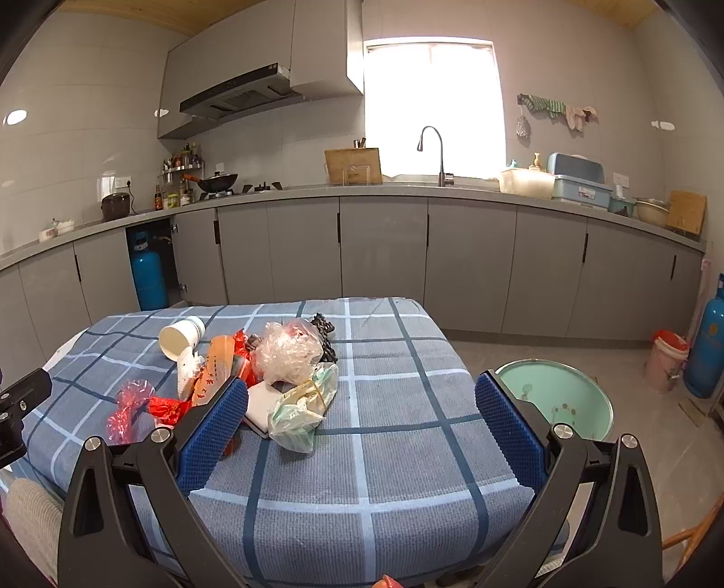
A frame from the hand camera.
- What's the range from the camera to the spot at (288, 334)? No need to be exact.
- It's about 1 ft away.
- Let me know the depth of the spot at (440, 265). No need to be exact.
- I'd say 4 ft.
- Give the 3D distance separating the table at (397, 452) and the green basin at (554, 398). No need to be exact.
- Roughly 1 ft in a straight line.
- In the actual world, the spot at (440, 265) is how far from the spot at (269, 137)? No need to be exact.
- Close to 5 ft.
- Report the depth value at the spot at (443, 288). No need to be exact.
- That's 4 ft.
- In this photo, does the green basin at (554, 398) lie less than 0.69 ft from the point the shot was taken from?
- no
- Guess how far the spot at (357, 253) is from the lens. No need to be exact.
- The depth is 5 ft.
